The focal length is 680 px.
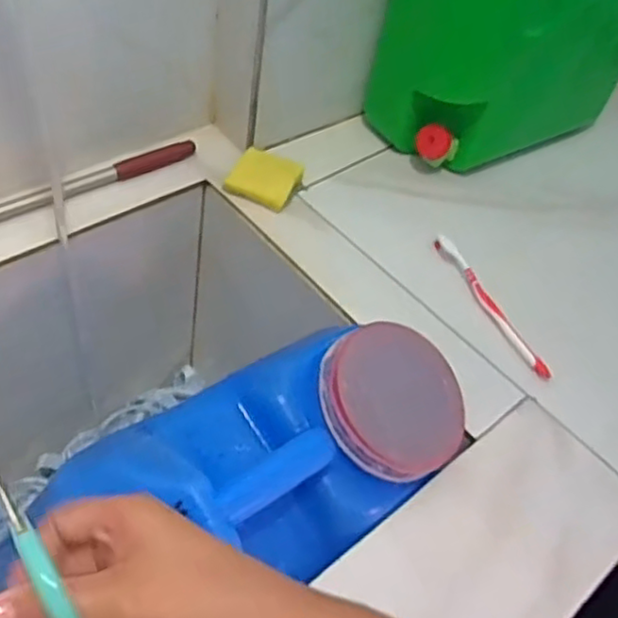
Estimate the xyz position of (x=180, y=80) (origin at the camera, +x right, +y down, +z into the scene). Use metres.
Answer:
(-0.142, -0.253, 0.724)

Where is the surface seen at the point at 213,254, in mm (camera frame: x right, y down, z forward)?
(-119, -69, 841)

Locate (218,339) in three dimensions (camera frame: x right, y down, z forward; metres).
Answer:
(-0.123, 0.039, 0.926)

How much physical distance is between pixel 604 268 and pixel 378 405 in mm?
404

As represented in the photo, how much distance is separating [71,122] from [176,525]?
1.676ft

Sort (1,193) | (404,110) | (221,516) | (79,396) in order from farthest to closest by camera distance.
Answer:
(79,396)
(404,110)
(1,193)
(221,516)

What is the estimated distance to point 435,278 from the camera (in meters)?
0.711

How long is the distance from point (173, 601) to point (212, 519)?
0.157 metres

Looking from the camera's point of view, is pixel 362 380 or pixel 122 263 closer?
pixel 362 380

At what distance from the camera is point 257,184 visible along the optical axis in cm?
74.0

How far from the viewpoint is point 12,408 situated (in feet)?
2.853

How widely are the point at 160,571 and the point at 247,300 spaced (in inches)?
23.10

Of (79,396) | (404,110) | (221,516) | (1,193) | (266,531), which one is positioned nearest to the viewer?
(221,516)

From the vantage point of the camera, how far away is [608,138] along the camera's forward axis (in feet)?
3.002

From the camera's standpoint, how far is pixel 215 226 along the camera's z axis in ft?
2.653

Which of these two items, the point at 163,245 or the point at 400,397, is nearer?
the point at 400,397

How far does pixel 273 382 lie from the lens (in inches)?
22.06

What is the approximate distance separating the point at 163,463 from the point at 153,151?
0.418 meters

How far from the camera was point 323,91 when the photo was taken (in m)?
0.791

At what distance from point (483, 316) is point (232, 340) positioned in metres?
0.360

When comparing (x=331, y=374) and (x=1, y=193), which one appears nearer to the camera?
(x=331, y=374)

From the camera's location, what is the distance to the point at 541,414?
0.622 m

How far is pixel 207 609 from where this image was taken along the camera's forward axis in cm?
28.6
